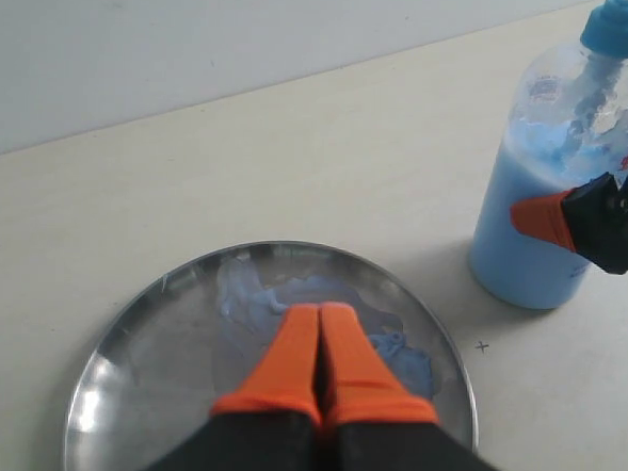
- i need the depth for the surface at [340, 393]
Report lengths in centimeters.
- Maybe 8.3 cm.
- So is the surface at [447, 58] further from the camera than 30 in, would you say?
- no
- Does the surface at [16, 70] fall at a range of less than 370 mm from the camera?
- no
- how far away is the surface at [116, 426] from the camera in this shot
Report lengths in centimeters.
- Approximately 34.2 cm.
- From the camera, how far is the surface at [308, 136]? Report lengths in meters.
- It's about 0.547 m away.
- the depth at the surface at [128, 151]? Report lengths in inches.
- I'd estimate 21.0 in.
